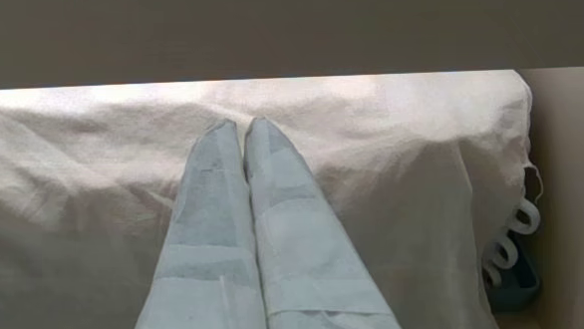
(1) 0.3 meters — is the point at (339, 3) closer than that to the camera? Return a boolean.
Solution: false
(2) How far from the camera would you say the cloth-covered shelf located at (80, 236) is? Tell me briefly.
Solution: Maybe 0.665 meters.
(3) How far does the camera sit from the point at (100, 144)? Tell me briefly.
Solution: Around 0.679 meters.
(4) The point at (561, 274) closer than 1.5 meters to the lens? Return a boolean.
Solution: true
